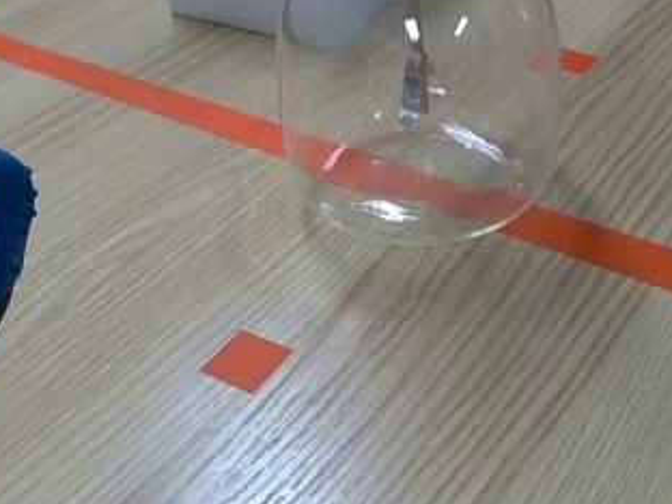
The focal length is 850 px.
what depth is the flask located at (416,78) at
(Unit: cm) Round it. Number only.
25

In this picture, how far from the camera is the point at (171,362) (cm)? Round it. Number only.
25

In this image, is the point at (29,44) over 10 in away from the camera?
Yep

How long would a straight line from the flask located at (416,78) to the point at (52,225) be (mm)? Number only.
153

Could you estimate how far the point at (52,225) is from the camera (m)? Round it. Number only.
0.32

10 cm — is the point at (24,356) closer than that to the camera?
Nope

